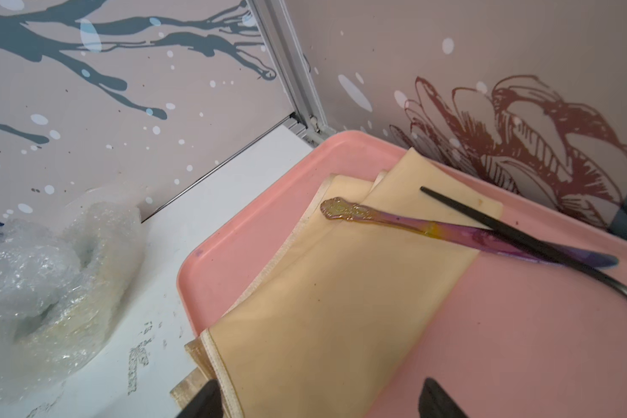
From the hand's current position, the bubble wrap at (15,343) is to the left.
Depth-wise, along the approach, the bubble wrap at (15,343) lies in front of the fingers by 118 mm.
